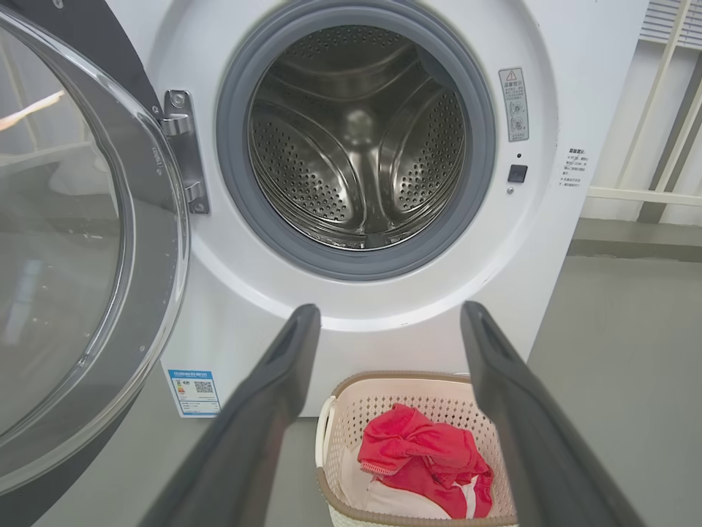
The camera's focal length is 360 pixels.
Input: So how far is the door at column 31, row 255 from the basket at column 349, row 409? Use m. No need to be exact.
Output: 0.43 m
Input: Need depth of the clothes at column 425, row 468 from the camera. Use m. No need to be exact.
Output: 0.43 m
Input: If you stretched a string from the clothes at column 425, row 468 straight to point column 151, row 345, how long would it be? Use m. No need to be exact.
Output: 0.34 m
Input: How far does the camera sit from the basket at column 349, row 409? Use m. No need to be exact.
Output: 0.55 m
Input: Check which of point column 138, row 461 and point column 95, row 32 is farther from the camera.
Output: point column 138, row 461
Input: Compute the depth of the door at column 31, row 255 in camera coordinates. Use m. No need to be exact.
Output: 0.26 m
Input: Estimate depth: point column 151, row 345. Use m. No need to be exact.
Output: 0.30 m
